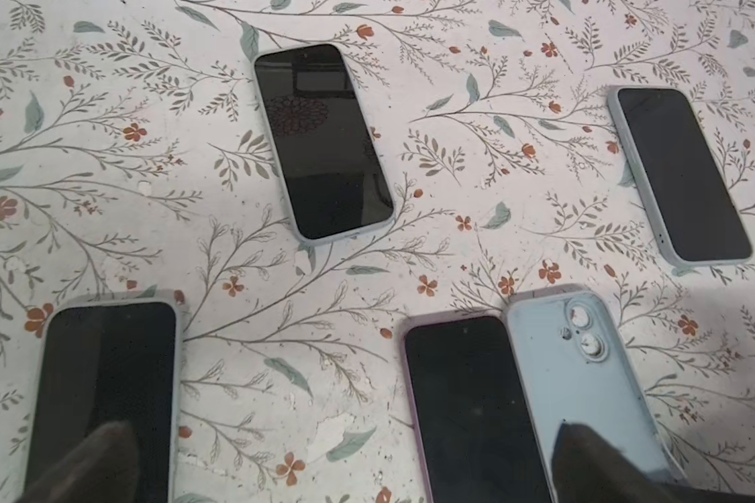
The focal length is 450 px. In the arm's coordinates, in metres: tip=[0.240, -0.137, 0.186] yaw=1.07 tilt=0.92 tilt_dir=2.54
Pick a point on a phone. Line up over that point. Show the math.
Phone: at (477, 456)
Going straight down, the gripper lands at: (294, 433)
Error right in the picture: about 0.106 m
Error up in the picture: about -0.012 m
Picture right, in the arm's axes = (cos(yaw), sin(yaw)) = (cos(1.07), sin(1.07)) = (0.480, 0.877)
Picture up, in the arm's axes = (-sin(yaw), cos(yaw)) = (-0.877, 0.480)
Move = error right * picture right + error up * picture up = 0.106 * (0.480, 0.877) + (-0.012) * (-0.877, 0.480) = (0.061, 0.087) m
Goal = tip + move = (0.240, -0.137) + (0.061, 0.087) = (0.301, -0.050) m
Distance to move = sqrt(0.061^2 + 0.087^2) = 0.106 m
Already lined up (within 0.02 m)? 0.106 >= 0.02, so no
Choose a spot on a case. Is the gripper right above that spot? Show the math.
Case: at (574, 357)
Going straight down, the gripper lands at: (294, 433)
Error right in the picture: about 0.185 m
Error up in the picture: about 0.041 m
Picture right, in the arm's axes = (cos(yaw), sin(yaw)) = (cos(1.07), sin(1.07)) = (0.480, 0.877)
Picture up, in the arm's axes = (-sin(yaw), cos(yaw)) = (-0.877, 0.480)
Move = error right * picture right + error up * picture up = 0.185 * (0.480, 0.877) + 0.041 * (-0.877, 0.480) = (0.053, 0.182) m
Goal = tip + move = (0.240, -0.137) + (0.053, 0.182) = (0.293, 0.045) m
Distance to move = sqrt(0.053^2 + 0.182^2) = 0.190 m
Lined up (within 0.02 m)? 0.190 >= 0.02, so no
